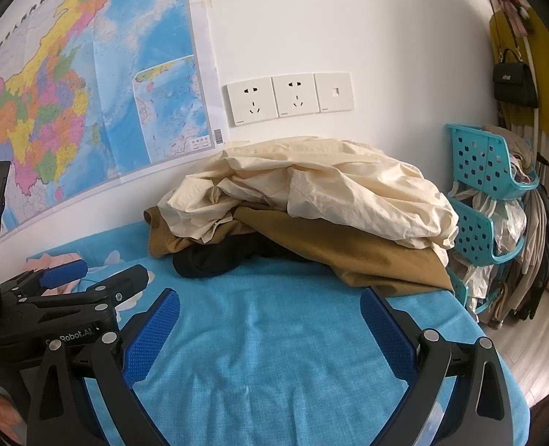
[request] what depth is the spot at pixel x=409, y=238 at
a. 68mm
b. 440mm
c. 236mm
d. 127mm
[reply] c
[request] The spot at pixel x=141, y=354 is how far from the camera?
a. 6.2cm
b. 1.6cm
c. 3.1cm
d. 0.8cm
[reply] a
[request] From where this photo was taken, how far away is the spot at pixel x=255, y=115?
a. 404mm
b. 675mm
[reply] a
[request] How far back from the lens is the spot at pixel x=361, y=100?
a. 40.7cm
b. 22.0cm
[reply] a
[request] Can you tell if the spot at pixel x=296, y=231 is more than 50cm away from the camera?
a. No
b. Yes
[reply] a
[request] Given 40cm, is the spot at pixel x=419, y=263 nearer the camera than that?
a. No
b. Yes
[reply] b
